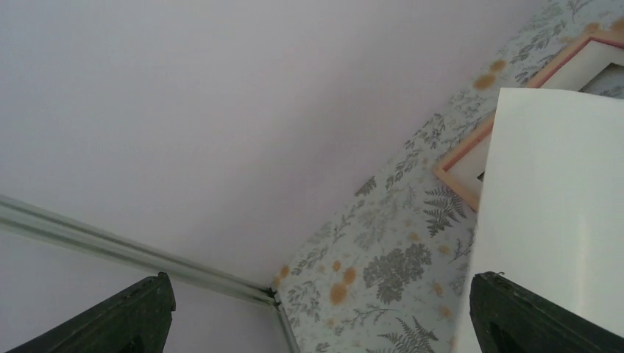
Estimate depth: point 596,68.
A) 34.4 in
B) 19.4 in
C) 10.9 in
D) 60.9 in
B
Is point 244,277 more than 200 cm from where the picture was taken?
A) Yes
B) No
B
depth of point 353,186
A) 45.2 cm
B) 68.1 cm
B
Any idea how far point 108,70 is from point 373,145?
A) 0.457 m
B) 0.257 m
A
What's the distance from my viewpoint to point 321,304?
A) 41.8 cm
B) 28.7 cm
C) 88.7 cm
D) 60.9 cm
D
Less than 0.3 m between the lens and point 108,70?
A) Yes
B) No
B
